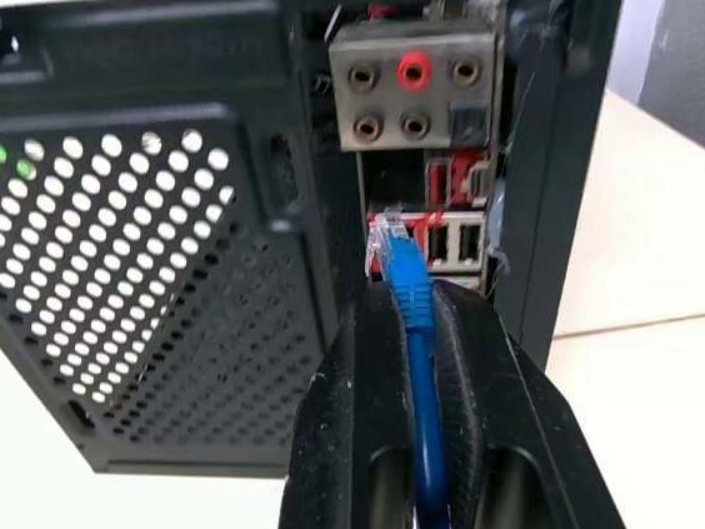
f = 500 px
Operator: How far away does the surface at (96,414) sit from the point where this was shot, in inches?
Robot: 7.5 inches
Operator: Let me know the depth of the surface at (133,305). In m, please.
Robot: 0.152 meters
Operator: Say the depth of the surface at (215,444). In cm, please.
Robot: 19.9 centimeters
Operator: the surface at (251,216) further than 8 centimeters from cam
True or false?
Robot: true
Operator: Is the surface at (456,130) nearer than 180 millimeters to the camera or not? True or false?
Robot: true
